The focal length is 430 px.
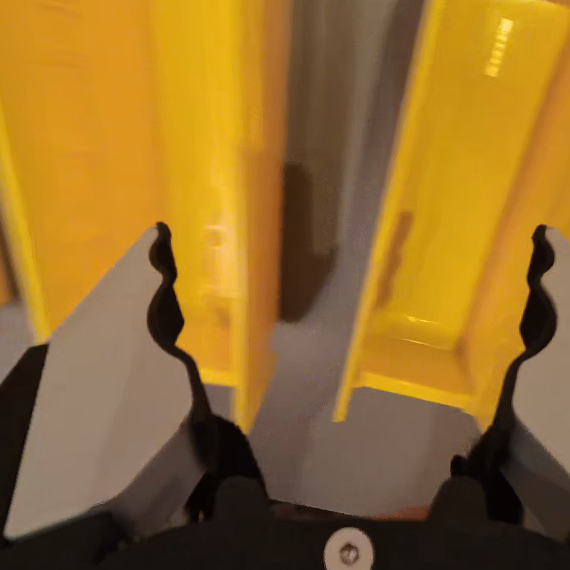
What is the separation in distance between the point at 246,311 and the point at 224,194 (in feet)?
0.40

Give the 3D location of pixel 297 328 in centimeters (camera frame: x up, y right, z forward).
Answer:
(-3.4, 1.5, 35.9)

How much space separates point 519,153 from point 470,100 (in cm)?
4.7

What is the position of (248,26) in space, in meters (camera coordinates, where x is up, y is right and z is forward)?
(0.101, -0.012, 0.165)

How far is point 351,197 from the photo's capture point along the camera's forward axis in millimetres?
299

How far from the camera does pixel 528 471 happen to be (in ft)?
0.21

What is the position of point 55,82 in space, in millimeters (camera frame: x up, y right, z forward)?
(95, -103, 215)

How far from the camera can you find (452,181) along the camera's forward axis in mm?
275

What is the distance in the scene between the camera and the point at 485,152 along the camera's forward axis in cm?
26.0

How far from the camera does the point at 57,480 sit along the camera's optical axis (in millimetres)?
69

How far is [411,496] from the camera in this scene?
0.41 m

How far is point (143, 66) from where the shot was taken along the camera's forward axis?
26.3 centimetres

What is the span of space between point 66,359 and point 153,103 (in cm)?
23.2

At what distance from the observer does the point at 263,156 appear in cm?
22.6

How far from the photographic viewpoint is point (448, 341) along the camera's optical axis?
1.078 feet
